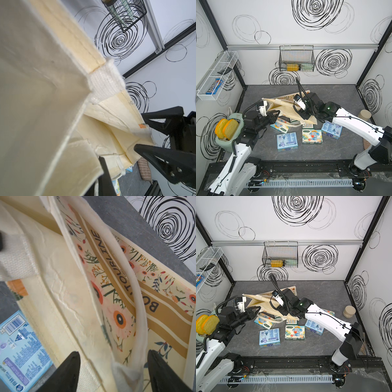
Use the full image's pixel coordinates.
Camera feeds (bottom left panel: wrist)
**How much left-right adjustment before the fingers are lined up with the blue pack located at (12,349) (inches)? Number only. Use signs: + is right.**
-8.2

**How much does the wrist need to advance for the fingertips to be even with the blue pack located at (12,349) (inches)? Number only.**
3.5

